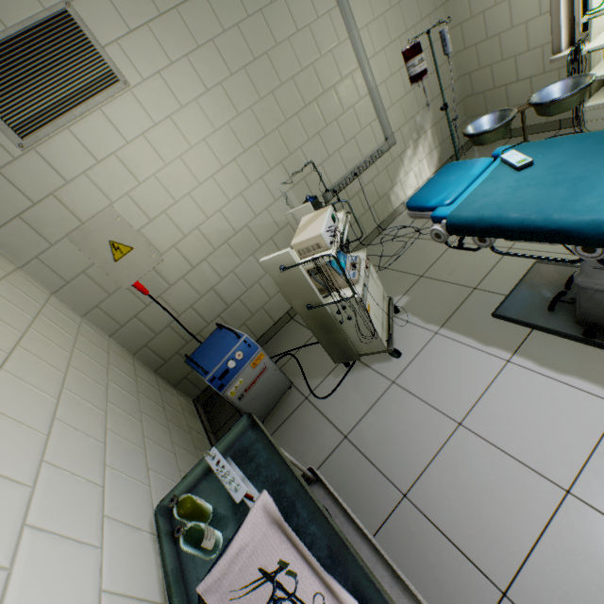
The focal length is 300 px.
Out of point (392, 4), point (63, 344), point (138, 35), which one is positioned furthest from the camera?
point (392, 4)

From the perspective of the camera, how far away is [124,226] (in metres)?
2.20

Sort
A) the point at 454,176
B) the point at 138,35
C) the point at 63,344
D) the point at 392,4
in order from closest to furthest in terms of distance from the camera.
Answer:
the point at 63,344 < the point at 454,176 < the point at 138,35 < the point at 392,4

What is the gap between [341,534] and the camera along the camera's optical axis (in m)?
0.84

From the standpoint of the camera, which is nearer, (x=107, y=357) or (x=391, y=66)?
(x=107, y=357)

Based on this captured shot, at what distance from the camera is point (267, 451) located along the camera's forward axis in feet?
4.06

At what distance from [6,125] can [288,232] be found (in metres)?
2.11

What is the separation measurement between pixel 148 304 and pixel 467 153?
14.2ft

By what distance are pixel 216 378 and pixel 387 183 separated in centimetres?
290

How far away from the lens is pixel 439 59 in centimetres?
348

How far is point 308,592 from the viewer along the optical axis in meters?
0.82

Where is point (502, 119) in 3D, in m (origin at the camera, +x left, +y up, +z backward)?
(-1.68, 1.53, -2.54)

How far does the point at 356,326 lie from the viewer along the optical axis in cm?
208

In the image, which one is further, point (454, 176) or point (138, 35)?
point (138, 35)

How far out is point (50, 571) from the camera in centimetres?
77

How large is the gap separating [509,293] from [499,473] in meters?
1.22

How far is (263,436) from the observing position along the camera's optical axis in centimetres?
130

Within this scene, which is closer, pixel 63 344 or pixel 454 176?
pixel 63 344

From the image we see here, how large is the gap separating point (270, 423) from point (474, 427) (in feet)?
4.77

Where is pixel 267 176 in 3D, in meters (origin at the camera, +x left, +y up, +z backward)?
(0.32, 1.17, -2.80)

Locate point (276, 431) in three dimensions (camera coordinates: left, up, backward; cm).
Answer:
(20, -101, -234)

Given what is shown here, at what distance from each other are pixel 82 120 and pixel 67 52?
0.38 m

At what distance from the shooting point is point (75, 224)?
85.7 inches
